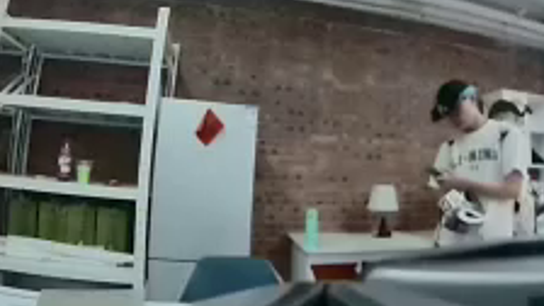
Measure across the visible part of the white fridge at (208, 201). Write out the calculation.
Physical size ≈ 51.9 cm
Opposite edges: (150, 199), (250, 203)
Size in pixels = √((250 - 150)² + (203 - 199)²) = 100 px
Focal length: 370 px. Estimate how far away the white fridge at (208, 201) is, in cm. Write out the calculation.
Depth = focal length × physical size / size in pixels = 370 × 51.9 / 100 = 192.0 cm
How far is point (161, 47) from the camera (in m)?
1.852
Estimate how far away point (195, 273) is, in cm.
129.1
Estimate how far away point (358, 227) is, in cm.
268.8
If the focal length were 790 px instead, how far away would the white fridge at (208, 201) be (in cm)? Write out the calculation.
Depth = focal length × physical size / size in pixels = 790 × 51.9 / 100 = 410.0 cm
